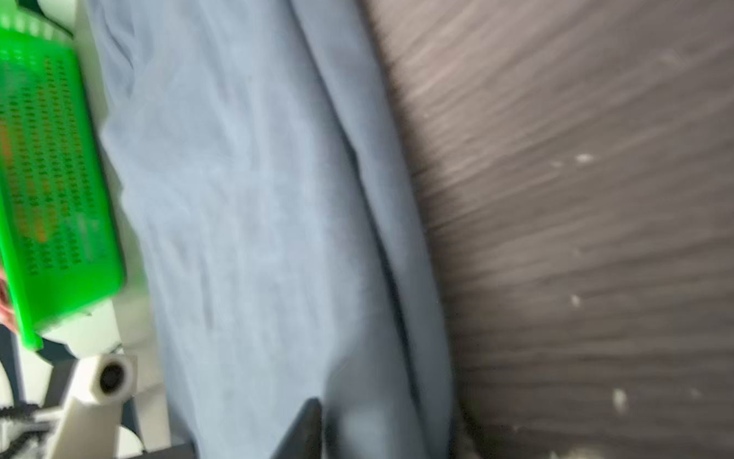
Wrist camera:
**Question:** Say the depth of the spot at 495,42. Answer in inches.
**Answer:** About 2.6 in

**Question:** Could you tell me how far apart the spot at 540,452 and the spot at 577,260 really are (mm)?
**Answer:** About 40 mm

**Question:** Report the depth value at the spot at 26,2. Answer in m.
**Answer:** About 0.457 m

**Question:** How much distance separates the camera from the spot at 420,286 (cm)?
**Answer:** About 8.6 cm

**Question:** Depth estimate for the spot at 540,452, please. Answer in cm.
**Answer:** About 7.7 cm

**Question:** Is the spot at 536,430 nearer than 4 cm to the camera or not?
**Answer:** No

